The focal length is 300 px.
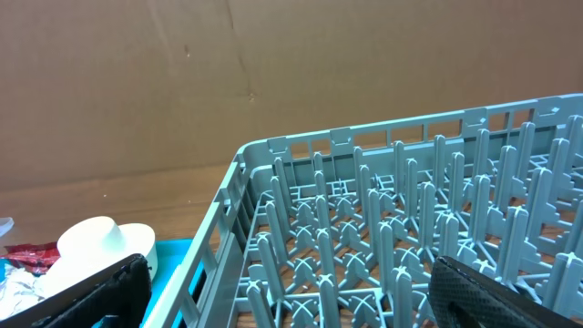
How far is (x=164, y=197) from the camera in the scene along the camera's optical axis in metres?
0.572

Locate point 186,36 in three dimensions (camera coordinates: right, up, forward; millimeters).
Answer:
(-192, 236, 550)

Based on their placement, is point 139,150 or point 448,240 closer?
point 448,240

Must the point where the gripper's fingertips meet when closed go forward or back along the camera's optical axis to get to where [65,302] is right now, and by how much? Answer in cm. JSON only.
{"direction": "back", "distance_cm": 3.2}

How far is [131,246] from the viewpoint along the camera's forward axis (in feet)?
1.146

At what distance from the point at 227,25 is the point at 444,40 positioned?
387mm

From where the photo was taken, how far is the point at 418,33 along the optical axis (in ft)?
1.689

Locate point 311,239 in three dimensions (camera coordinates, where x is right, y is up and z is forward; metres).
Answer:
(0.028, -0.097, 0.376)

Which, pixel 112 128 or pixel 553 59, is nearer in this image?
pixel 553 59

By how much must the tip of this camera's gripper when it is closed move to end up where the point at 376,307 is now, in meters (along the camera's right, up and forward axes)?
(0.082, -0.100, 0.180)

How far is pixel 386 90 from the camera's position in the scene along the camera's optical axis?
1.850ft

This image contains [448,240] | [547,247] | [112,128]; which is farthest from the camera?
[112,128]

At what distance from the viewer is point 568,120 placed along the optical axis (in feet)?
1.293

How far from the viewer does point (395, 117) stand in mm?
586

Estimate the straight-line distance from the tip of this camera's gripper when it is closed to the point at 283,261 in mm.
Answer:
268

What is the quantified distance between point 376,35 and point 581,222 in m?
0.392

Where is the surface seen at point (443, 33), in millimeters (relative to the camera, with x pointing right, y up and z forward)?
(269, 226, 511)

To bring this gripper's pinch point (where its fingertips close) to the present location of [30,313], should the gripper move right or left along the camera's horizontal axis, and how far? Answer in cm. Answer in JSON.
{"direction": "left", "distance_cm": 5.2}

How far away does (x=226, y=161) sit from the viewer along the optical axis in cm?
66.3

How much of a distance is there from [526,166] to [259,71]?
0.449m

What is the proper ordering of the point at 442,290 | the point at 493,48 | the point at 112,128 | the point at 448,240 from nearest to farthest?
the point at 442,290
the point at 448,240
the point at 493,48
the point at 112,128

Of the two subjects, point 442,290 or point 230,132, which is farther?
point 230,132

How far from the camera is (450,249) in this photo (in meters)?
0.277

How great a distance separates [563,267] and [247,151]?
362 millimetres

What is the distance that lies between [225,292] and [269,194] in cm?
21.0

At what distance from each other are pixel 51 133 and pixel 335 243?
0.694 metres

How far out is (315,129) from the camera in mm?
611
